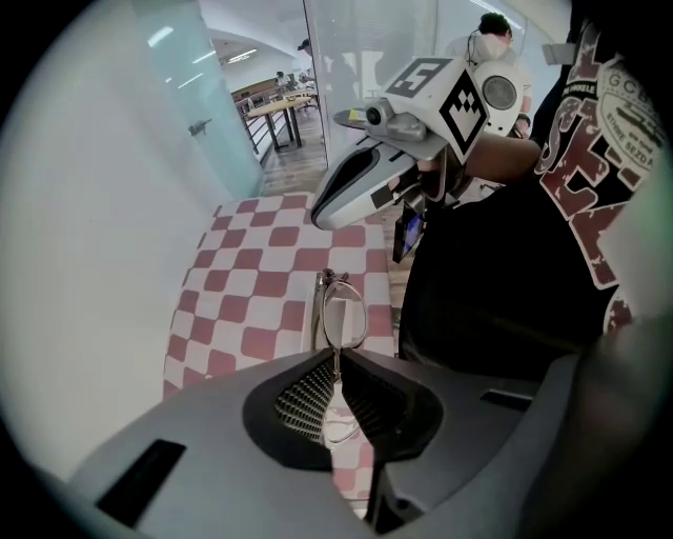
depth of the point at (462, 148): 9.0cm
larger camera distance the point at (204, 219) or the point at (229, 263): The point at (204, 219)
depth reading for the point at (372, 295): 32.9cm
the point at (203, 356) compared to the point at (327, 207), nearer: The point at (327, 207)
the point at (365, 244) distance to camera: 38.4cm
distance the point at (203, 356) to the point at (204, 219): 117.8cm
